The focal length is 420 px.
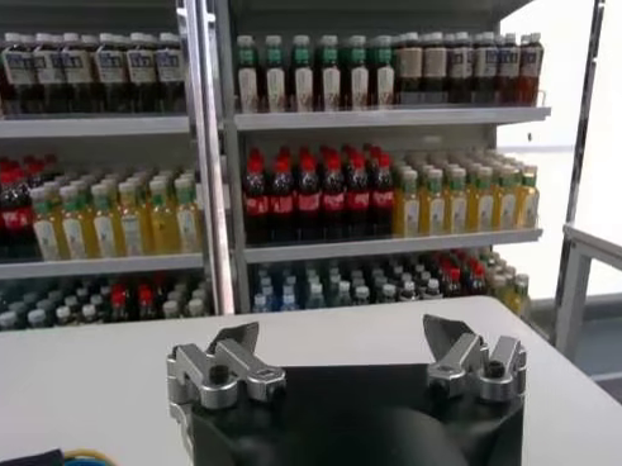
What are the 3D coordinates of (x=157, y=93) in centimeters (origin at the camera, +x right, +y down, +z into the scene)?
(-39.6, -36.3, 111.3)

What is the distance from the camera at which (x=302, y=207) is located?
1.16 metres

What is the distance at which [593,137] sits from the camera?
1769 millimetres

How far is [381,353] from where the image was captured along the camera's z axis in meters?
0.53

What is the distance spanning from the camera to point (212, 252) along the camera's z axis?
1.04 meters

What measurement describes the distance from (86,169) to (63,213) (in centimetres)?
32.3

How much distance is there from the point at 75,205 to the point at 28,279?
436 millimetres

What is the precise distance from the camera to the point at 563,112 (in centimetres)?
166.5

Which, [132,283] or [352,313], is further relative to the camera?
[132,283]

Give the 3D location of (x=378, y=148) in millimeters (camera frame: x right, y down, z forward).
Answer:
(213, -264, 1316)

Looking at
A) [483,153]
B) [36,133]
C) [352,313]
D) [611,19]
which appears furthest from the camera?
[611,19]

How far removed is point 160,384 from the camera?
19.24 inches

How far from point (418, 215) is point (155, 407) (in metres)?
0.92

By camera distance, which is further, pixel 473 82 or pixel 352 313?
pixel 473 82

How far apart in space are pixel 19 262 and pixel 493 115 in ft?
4.38

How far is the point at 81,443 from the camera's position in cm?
40.5

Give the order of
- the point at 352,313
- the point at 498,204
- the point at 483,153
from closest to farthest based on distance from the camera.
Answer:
the point at 352,313, the point at 498,204, the point at 483,153

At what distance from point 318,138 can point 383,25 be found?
1.398 feet

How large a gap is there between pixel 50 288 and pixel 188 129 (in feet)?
2.37

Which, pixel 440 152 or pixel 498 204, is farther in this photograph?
pixel 440 152

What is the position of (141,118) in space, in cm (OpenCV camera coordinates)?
(-42.1, -28.5, 107.0)

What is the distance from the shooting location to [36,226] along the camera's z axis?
1.12 m

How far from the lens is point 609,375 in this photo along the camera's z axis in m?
1.20
